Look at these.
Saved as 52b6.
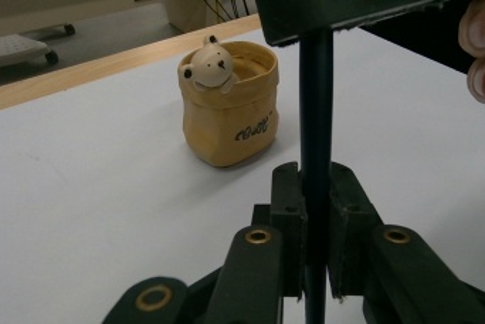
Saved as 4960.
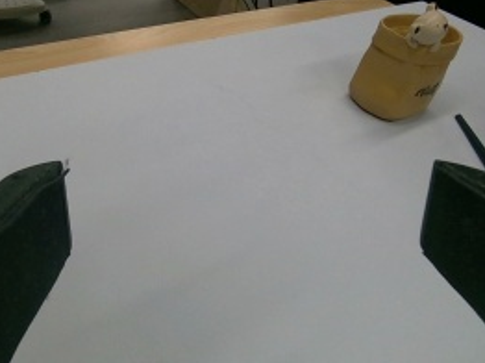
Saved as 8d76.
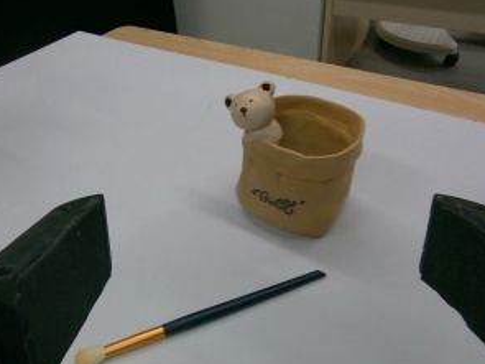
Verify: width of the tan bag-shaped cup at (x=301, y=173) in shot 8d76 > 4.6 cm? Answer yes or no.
yes
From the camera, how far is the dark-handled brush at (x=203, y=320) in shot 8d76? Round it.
Maybe 22 cm.
